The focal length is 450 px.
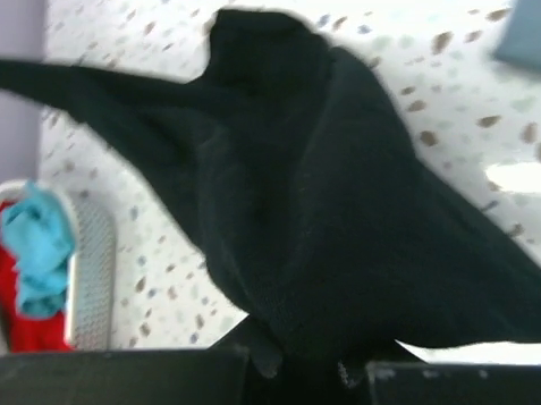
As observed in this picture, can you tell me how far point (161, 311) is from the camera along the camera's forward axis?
664 mm

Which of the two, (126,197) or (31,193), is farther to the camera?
(126,197)

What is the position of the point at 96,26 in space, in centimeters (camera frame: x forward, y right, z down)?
(76.2, -28.1, -28.6)

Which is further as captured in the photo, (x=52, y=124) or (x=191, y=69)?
(x=52, y=124)

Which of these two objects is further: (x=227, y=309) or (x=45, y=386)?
(x=227, y=309)

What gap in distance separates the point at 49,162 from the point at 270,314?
0.827 metres

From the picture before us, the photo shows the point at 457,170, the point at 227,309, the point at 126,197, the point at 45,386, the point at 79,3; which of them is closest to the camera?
the point at 45,386

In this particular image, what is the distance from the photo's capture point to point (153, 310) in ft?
2.206

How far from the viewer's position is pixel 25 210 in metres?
0.646

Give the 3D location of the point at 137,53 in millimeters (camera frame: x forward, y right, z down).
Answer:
(707, -201, -226)

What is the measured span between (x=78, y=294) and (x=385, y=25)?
53.8cm

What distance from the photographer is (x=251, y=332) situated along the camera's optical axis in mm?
85

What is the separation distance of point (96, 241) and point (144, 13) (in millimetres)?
351

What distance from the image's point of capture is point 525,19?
38.5 cm

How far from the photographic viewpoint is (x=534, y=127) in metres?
0.406

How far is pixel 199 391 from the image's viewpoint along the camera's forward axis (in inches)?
1.26

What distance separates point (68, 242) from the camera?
2.064 ft

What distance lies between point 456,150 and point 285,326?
0.413 m

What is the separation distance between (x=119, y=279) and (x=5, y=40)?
0.476 m

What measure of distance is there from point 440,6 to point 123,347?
0.643 m

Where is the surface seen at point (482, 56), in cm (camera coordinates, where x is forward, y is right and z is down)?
(43.5, 21.5, -14.9)

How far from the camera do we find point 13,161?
845 millimetres

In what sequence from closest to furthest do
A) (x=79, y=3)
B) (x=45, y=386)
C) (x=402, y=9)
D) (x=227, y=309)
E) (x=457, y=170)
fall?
(x=45, y=386) < (x=457, y=170) < (x=402, y=9) < (x=227, y=309) < (x=79, y=3)
